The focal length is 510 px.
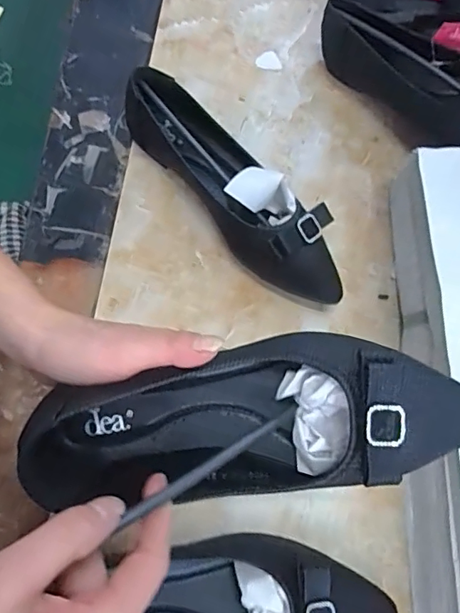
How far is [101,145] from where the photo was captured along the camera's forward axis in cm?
48.1

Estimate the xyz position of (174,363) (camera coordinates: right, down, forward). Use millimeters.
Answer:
(-29, 29, 267)

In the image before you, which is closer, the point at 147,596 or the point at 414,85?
the point at 147,596

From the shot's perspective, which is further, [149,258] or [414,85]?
[414,85]

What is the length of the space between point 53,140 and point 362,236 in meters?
0.312

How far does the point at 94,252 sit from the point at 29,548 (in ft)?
0.921

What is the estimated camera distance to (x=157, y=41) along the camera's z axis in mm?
518

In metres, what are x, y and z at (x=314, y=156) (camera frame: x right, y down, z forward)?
(0.084, -0.149, 0.497)

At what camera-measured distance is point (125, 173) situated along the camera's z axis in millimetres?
464

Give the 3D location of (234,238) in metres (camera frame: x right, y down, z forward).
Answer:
(0.004, -0.059, 0.432)

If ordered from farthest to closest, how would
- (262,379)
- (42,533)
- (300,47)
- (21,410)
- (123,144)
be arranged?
1. (300,47)
2. (123,144)
3. (21,410)
4. (262,379)
5. (42,533)

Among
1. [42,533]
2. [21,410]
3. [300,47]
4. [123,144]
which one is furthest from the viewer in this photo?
[300,47]

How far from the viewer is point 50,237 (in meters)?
0.445

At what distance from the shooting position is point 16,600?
197 millimetres

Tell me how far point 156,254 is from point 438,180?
24.3cm

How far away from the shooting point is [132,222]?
44.9cm

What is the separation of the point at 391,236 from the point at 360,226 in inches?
1.19

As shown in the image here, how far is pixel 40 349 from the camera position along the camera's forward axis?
0.946 ft

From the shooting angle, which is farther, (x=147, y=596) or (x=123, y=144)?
(x=123, y=144)

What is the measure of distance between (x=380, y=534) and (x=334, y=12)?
46.6 centimetres

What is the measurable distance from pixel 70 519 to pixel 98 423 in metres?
0.093

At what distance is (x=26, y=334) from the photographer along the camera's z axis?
291 mm

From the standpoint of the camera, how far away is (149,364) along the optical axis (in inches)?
10.64
